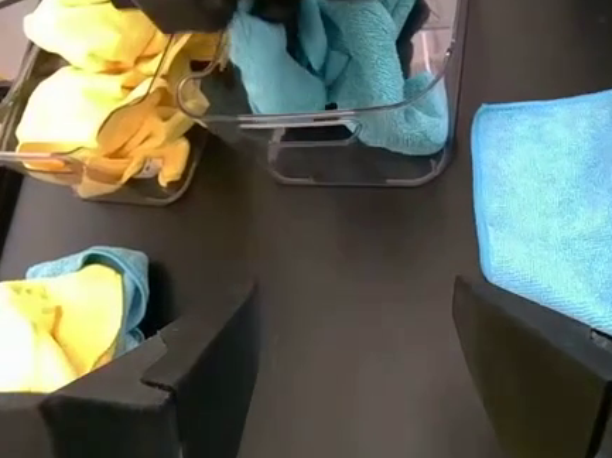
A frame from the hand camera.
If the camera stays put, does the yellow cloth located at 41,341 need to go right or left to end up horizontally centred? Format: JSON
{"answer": "right"}
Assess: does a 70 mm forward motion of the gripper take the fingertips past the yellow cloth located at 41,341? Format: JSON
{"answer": false}
